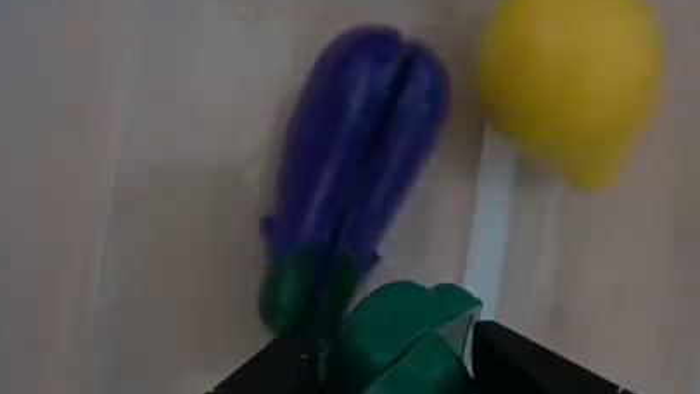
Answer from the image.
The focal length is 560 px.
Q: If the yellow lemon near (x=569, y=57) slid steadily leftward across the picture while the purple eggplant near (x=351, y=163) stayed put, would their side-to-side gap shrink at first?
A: yes
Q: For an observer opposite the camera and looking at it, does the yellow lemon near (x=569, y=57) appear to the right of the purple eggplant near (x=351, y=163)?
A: no
